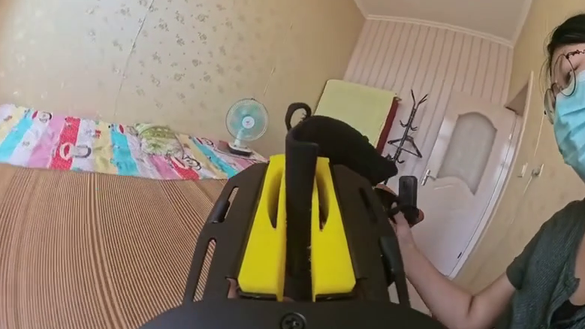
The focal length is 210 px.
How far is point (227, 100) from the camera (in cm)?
214.1
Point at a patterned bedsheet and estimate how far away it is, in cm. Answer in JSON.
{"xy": [198, 158], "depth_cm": 151.2}
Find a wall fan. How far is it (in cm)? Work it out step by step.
Position in the image: (248, 120)
Endpoints: (227, 127), (266, 127)
Span in the image = 266 - 227 = 39 px
Actual span ≈ 40.1 cm
Depth = focal length × actual span / span in the image = 210 × 40.1 / 39 = 215.9 cm
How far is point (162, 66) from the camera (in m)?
1.508
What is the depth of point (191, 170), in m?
1.265
